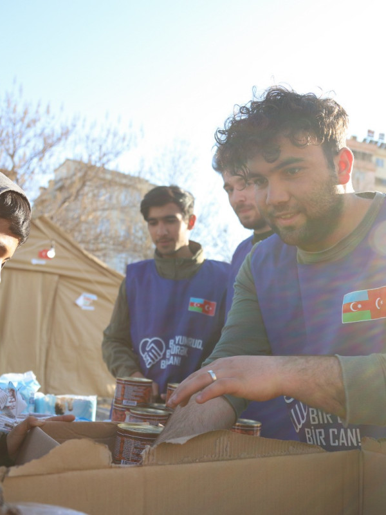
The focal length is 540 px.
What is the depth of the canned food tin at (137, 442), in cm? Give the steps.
Edges: (116, 429), (163, 429)
True size ≈ 13.3 cm
Apparent size = 163 - 116 = 47 px
Distance = focal length · true size / apparent size = 540 · 13.3 / 47 = 152.8 cm
